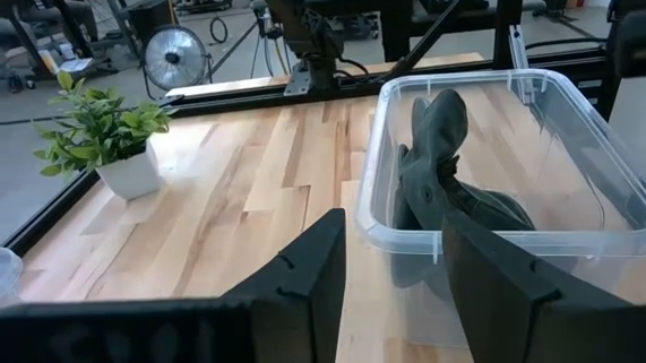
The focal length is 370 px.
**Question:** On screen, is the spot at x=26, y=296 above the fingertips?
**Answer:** No

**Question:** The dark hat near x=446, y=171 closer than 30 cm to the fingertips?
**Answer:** Yes

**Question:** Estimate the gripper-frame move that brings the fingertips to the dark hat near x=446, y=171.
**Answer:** Right by 5.0 cm; down by 4.3 cm; forward by 15.7 cm

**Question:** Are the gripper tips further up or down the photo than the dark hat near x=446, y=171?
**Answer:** Down

